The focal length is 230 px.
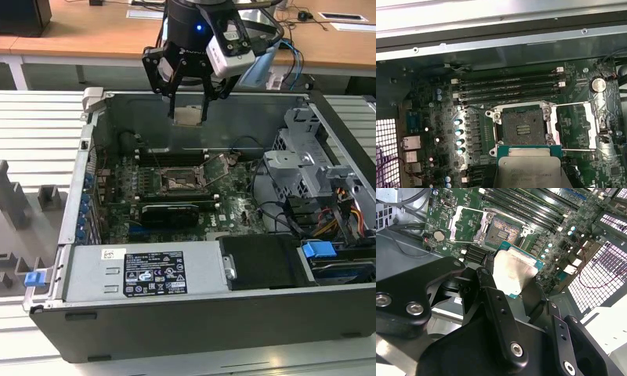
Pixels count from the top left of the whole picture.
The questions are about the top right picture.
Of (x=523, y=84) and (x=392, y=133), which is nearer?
(x=392, y=133)

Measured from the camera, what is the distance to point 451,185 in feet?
1.06

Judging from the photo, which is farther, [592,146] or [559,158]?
[592,146]

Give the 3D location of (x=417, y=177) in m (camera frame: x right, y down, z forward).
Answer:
(-0.113, 0.112, 0.318)

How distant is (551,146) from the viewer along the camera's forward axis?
0.17 metres

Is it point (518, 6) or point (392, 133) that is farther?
point (518, 6)

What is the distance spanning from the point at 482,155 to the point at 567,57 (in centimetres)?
18.1

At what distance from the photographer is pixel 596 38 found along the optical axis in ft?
0.63

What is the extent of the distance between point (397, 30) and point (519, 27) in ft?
0.86

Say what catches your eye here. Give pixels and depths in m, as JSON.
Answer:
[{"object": "motherboard", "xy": [442, 138], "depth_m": 0.333}, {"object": "cpu", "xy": [528, 184], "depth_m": 0.156}]

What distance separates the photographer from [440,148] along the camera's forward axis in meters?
0.33

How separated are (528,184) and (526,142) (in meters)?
0.17

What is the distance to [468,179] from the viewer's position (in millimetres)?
315

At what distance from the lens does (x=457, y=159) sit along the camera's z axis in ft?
1.09

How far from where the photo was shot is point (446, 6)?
14.53 inches

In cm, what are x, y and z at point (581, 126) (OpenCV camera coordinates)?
(11.4, 4.6, 32.0)

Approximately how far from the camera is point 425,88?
13.43 inches

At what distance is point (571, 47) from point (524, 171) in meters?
0.15
